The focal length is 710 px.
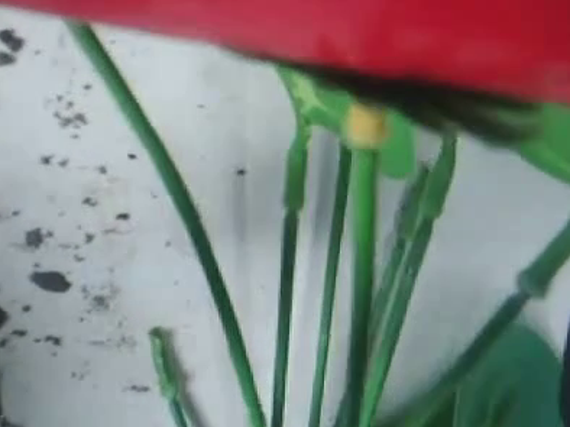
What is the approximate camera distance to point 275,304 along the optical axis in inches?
7.19

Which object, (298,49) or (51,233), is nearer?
(298,49)

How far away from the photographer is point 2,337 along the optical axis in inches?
6.83

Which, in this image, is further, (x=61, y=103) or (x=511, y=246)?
(x=511, y=246)

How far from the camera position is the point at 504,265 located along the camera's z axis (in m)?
0.19

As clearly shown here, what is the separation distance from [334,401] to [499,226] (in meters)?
0.07

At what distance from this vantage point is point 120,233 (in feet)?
0.55

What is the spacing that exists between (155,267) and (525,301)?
0.10 metres

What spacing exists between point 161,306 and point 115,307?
0.036ft

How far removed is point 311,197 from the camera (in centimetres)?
17.2

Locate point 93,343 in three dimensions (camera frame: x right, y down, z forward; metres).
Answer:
(-0.047, 0.032, 0.178)

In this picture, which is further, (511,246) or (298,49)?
(511,246)

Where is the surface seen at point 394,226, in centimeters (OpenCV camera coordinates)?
(2.7, 0.3, 17.8)

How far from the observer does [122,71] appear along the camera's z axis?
0.15 metres

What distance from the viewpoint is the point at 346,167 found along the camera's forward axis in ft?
0.55

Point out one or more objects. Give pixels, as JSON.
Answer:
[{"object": "stems", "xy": [355, 327]}]

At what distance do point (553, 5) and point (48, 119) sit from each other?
4.97 inches

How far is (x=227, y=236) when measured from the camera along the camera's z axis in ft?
0.57
